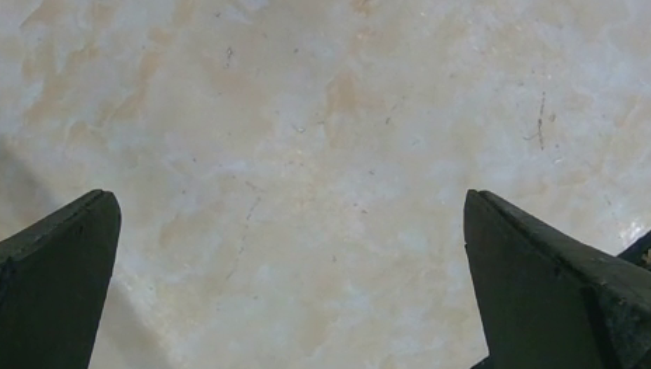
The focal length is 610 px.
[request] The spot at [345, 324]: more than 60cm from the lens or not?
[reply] no
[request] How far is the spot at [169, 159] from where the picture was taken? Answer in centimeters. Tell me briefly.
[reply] 31.0cm.
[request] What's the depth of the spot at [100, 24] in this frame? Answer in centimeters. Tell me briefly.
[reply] About 28.7cm.
